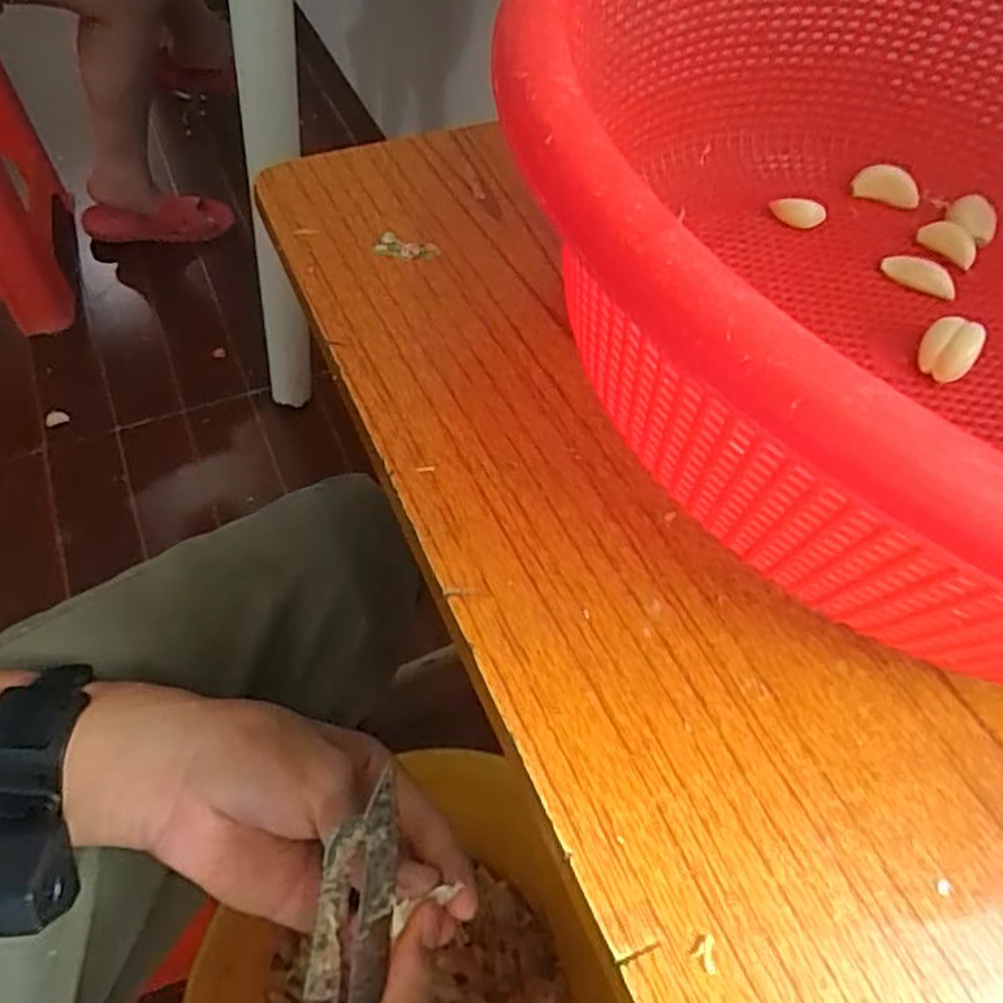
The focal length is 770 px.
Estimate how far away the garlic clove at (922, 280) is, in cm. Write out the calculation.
Edge pixels: (879, 265), (955, 288)
Physical span ~ 3.4 cm
Span in pixels = sqrt((955 - 879)**2 + (288 - 265)**2) = 79 px
Distance from the camera = focal length * physical span / span in pixels = 770 * 3.4 / 79 = 33.1 cm
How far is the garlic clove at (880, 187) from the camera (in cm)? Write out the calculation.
Edge pixels: (851, 181), (920, 199)
Physical span ~ 3.3 cm
Span in pixels = sqrt((920 - 851)**2 + (199 - 181)**2) = 71 px
Distance from the camera = focal length * physical span / span in pixels = 770 * 3.3 / 71 = 35.8 cm
